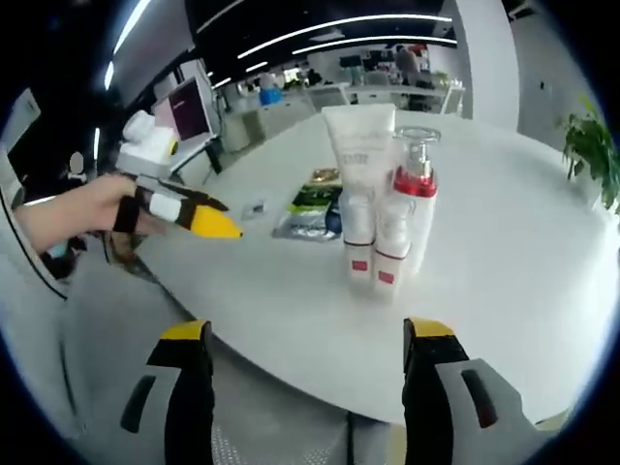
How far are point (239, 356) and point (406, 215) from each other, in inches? About 8.9 inches
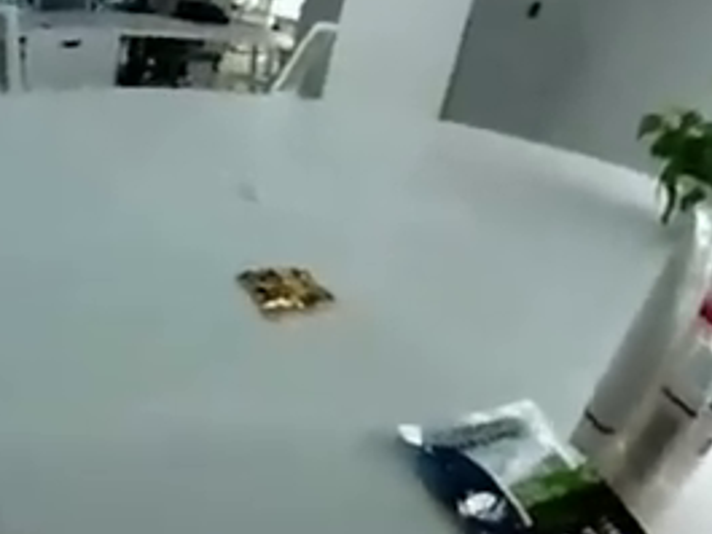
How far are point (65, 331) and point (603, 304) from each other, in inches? About 20.9 inches
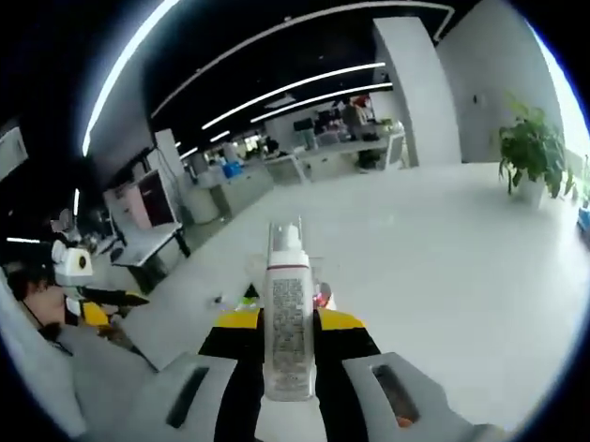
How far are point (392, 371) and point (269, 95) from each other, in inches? About 201.0 inches
